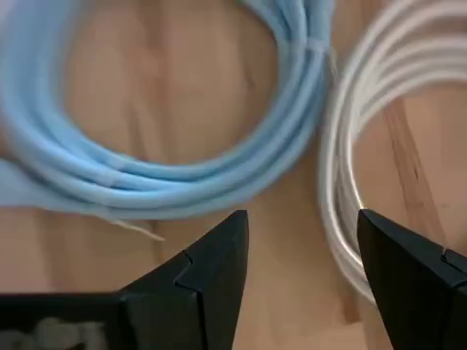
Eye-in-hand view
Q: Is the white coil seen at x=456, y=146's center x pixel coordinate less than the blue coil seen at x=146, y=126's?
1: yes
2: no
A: 2
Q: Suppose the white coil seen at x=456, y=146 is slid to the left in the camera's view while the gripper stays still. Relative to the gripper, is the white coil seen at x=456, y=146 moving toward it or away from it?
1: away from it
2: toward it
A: 2
